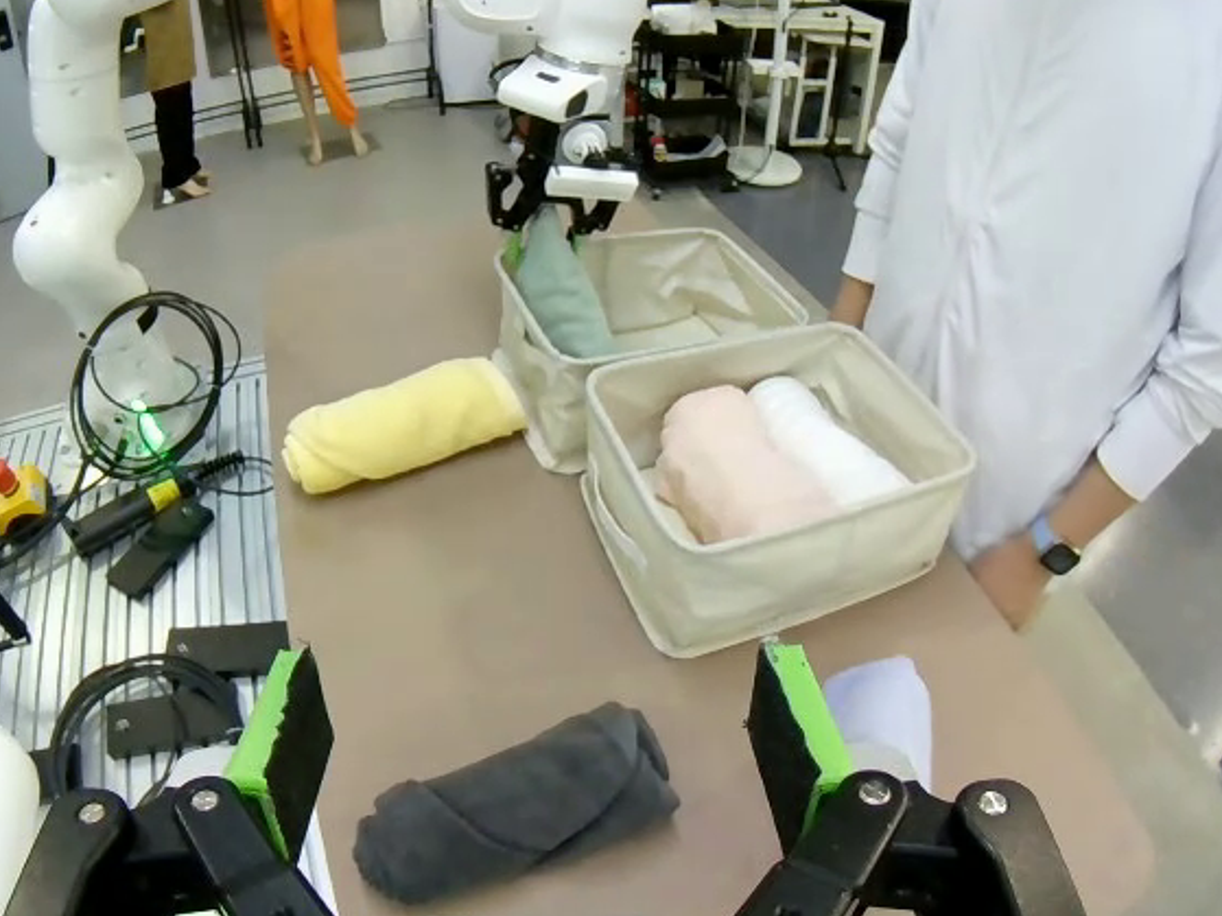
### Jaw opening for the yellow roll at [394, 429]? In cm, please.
8.4 centimetres

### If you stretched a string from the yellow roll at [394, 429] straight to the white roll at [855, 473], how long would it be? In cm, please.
41.8 centimetres

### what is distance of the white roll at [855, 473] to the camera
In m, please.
0.647 metres

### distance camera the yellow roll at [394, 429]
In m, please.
0.732 metres

